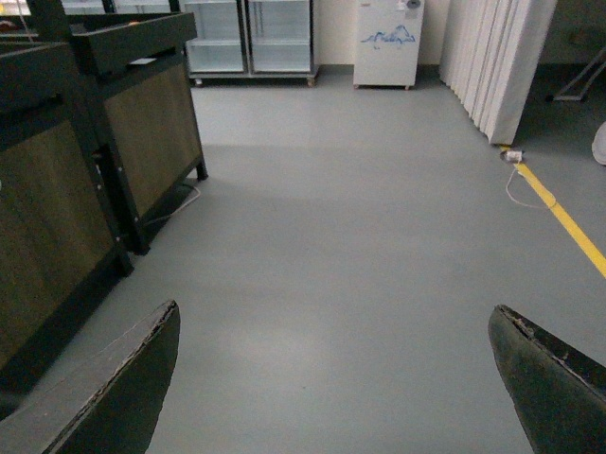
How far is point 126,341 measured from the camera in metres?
0.079

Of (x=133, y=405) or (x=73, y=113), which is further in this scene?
(x=73, y=113)

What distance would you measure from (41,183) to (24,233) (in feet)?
0.429

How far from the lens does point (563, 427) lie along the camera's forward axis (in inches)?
2.96

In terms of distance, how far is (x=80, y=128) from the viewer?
105.2 centimetres

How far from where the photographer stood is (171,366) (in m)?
0.093

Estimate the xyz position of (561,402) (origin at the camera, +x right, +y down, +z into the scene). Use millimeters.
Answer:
(52, 35, 75)

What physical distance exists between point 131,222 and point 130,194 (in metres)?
0.098

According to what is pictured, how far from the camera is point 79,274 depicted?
108.3 cm

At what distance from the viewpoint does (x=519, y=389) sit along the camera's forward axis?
8.7 centimetres

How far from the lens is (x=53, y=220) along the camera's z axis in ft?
3.211

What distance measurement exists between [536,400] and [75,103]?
1229 millimetres

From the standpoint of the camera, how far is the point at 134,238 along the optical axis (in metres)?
1.327

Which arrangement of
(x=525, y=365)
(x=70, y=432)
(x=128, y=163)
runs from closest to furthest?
(x=70, y=432), (x=525, y=365), (x=128, y=163)

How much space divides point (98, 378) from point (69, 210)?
1144 millimetres

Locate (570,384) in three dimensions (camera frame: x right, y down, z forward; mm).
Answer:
(52, 30, 73)

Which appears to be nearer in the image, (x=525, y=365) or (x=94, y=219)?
(x=525, y=365)
